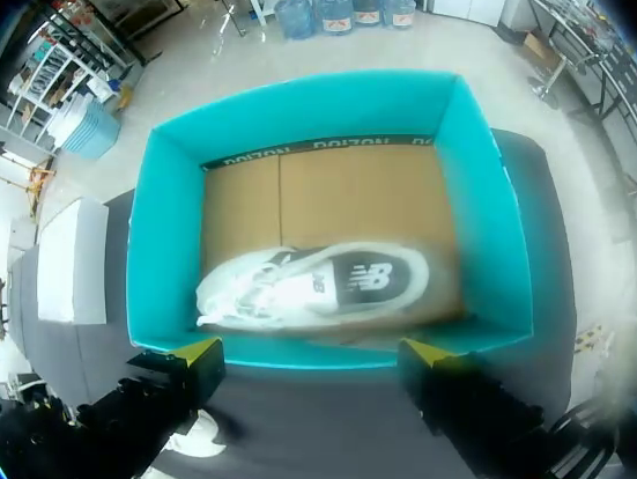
> What distance is there between the boxed shoe seen at <316, 286> and the point at <236, 390>, in metres? Reply in plain English.
Somewhere around 0.244 metres.
> Can you see whether the boxed shoe seen at <316, 286> or the point at <189, 201> is farther from the camera? Reply in plain English.
The point at <189, 201> is farther.
> Let me know the depth of the point at <400, 405>. I need it in metres. Reply in plain English.
About 0.278 metres.
